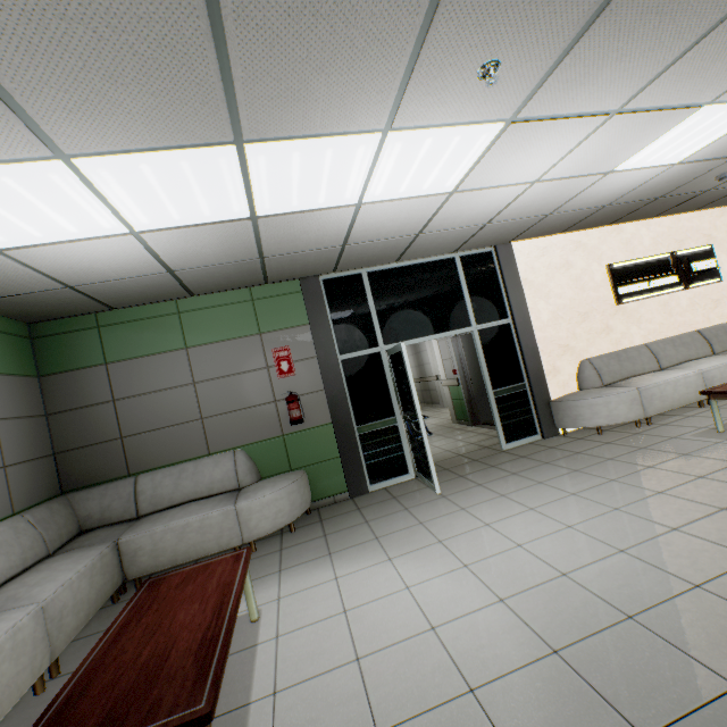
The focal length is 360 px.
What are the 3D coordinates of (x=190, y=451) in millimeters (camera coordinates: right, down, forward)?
(-2334, 1186, 4898)

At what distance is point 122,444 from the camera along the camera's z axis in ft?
15.6

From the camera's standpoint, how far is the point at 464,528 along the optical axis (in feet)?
11.6

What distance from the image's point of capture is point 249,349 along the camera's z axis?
5168mm

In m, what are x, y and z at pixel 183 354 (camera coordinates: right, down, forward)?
(-2.47, -0.12, 4.99)

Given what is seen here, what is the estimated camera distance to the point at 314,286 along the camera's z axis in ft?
17.7

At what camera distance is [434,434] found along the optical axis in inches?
330

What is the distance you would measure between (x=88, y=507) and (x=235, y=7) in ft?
16.8

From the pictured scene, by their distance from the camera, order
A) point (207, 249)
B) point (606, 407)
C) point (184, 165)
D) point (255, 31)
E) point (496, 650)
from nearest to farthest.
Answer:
point (255, 31)
point (496, 650)
point (184, 165)
point (207, 249)
point (606, 407)

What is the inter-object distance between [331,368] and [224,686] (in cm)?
368

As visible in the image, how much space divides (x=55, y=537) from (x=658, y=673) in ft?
16.9

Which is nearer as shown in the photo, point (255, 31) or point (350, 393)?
point (255, 31)

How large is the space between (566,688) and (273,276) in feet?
15.8

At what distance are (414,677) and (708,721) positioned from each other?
1.25 metres

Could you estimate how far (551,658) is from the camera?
1898mm

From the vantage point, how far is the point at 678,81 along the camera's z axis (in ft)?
9.05

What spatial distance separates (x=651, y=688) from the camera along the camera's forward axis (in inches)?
64.1

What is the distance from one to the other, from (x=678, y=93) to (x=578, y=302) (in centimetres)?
376

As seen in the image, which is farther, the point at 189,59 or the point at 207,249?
the point at 207,249

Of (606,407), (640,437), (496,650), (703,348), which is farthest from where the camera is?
(703,348)

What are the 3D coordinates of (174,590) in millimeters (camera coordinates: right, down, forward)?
(-1300, 1557, 2498)

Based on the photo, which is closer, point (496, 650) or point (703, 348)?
point (496, 650)

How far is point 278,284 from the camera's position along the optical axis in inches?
210
